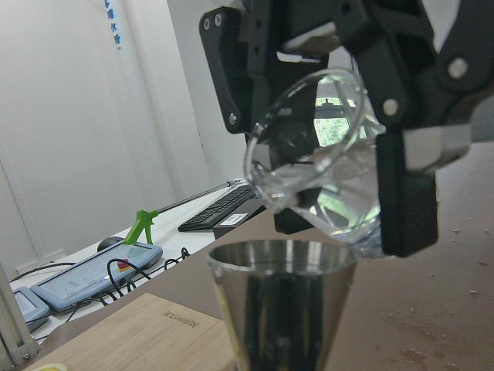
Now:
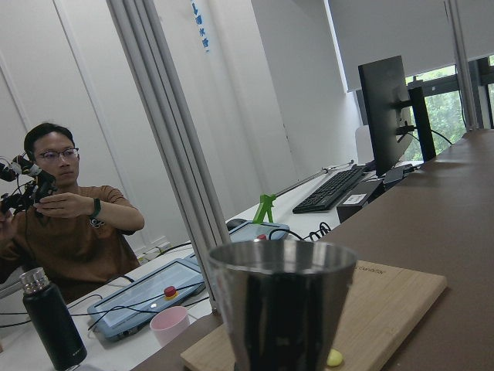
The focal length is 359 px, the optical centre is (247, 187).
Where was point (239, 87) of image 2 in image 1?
[154, 90]
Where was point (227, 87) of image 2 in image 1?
[141, 89]
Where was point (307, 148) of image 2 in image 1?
[224, 158]
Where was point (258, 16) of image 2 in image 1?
[173, 17]
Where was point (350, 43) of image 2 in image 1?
hidden
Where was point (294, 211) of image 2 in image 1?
[179, 229]
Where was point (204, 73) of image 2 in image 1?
[118, 72]
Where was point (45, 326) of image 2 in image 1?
out of view
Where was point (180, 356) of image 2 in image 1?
out of view
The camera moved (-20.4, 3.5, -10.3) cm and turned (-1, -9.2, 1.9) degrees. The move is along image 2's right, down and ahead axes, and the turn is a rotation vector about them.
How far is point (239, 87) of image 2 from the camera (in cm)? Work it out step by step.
Same point in image 1: (154, 90)
Lens distortion: small
With the camera's turn undone = (154, 90) rotated by (1, 9.2, -1.9) degrees = (210, 88)
Shift in x = 210 - 239 = -29 px
Pixels from centre = 210 - 247 = -37 px
Depth = (focal length × move right - pixels from centre × move ahead) / shift = (359 × (-20.4) - (-37) × (-10.3)) / (-29) = (-7323.6 - 381.1) / (-29) = -7704.7 / (-29) = 265.7 cm
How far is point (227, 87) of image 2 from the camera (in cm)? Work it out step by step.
Same point in image 1: (141, 89)
Lens distortion: small
With the camera's turn undone = (141, 89) rotated by (1, 9.2, -1.9) degrees = (198, 88)
Shift in x = 198 - 227 = -29 px
Pixels from centre = 198 - 247 = -49 px
Depth = (focal length × move right - pixels from centre × move ahead) / shift = (359 × (-20.4) - (-49) × (-10.3)) / (-29) = (-7323.6 - 504.7) / (-29) = -7828.3 / (-29) = 269.9 cm
